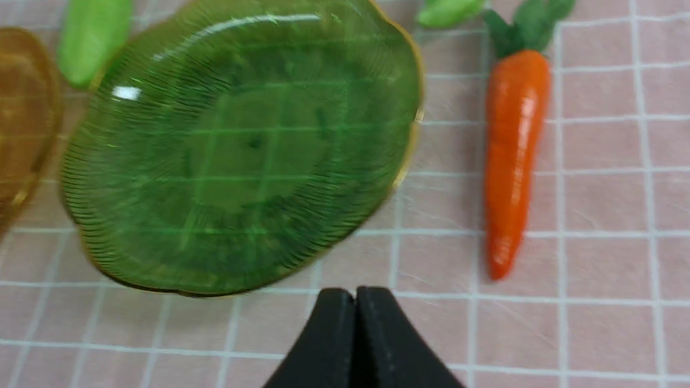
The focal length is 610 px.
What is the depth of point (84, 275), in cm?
39.2
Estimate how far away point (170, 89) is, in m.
0.432
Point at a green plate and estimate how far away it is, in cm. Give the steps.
Pixel: (241, 147)
Opposite edges: (82, 240), (404, 32)
Size in the image = √((404 − 82)² + (240 − 32)²) = 383 px
Physical size ≈ 23.5 cm
Depth = focal length × physical size / size in the image = 610 × 23.5 / 383 = 37.4 cm
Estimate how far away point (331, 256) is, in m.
0.370
